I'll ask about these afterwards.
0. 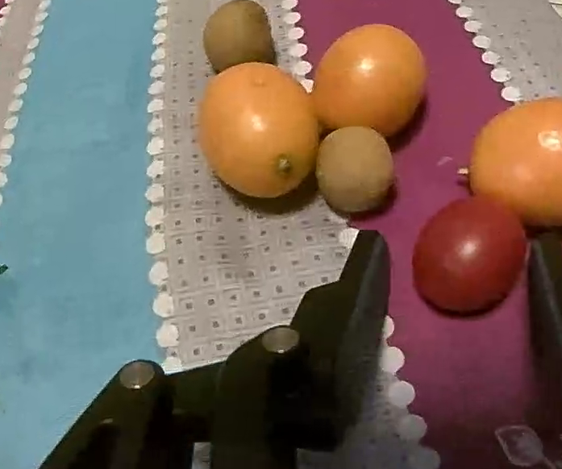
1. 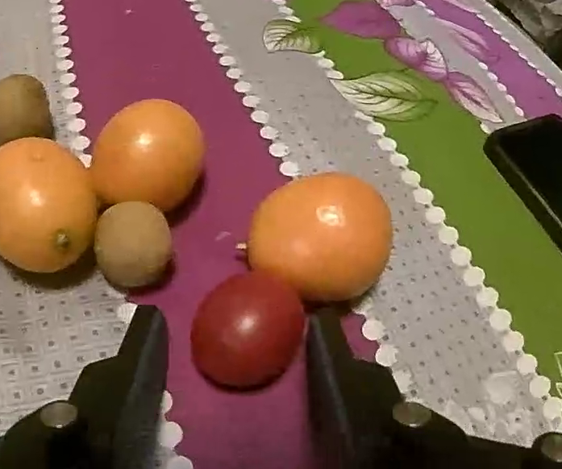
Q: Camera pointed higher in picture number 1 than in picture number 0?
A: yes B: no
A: A
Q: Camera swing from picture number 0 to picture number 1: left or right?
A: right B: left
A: A
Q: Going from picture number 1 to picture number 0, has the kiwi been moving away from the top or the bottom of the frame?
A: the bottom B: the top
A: A
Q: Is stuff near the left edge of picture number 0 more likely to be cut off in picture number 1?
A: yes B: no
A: A
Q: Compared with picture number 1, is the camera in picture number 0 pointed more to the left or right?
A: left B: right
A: A
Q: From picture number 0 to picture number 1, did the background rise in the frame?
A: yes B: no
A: B
